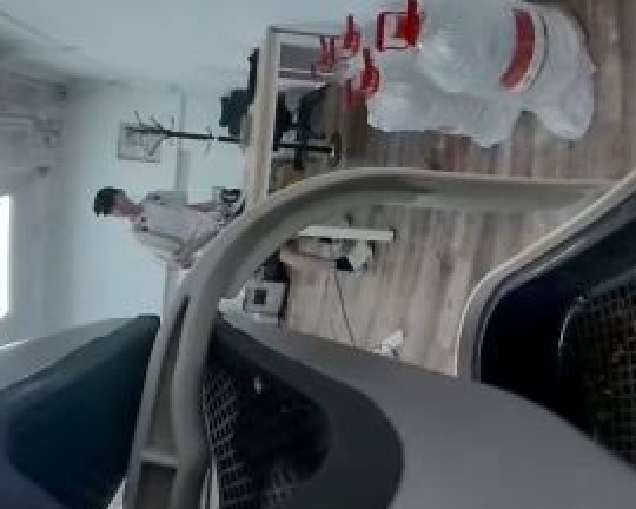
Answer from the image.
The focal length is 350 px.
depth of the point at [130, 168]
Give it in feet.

Roughly 10 feet

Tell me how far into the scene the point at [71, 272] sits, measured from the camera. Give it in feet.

Roughly 11 feet

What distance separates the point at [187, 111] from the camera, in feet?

Roughly 10 feet

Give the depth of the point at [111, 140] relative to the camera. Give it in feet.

Roughly 10 feet

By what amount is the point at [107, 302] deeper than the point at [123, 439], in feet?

Roughly 11 feet

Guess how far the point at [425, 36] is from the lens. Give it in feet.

Roughly 3 feet

